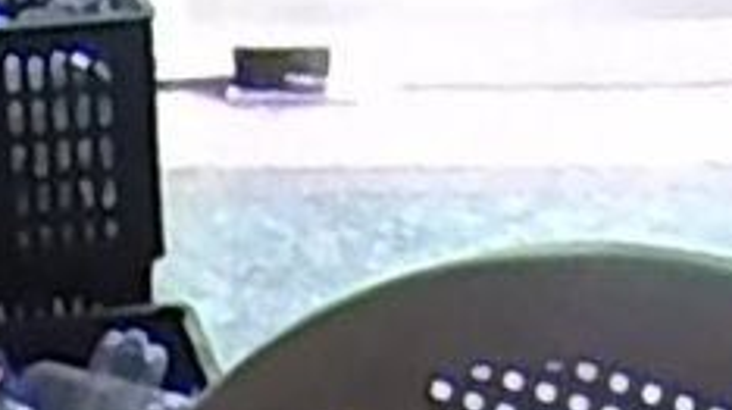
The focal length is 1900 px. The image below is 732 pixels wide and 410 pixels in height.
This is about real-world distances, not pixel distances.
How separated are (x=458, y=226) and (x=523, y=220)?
10.7 cm

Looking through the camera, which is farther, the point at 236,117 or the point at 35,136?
the point at 236,117

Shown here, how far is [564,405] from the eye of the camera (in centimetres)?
88.8

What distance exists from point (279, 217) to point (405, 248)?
181mm

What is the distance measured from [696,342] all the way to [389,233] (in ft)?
5.666

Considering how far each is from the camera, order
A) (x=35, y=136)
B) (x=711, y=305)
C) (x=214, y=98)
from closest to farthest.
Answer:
(x=711, y=305) → (x=35, y=136) → (x=214, y=98)

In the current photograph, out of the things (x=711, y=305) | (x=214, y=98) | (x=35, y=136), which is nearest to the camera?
(x=711, y=305)

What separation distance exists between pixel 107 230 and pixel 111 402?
0.664ft

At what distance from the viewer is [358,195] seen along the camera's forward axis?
8.654ft

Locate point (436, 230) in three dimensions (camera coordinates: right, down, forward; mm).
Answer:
(96, 34, 2632)

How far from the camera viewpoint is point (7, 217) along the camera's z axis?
1.742m

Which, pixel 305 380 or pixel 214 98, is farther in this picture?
pixel 214 98

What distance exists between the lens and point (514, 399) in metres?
0.896

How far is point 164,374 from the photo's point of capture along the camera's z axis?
1673 mm

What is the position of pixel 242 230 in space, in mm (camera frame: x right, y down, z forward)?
(-171, 35, 2618)

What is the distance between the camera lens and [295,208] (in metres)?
2.608

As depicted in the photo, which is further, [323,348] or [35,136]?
[35,136]

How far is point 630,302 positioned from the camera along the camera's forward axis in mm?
856

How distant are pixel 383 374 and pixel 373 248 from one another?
63.64 inches

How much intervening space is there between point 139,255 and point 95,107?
0.496 feet

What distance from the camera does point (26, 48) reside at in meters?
1.661

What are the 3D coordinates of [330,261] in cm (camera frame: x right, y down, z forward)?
(-4.7, 7.3, 248.8)

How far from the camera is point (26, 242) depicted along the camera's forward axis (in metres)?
1.767
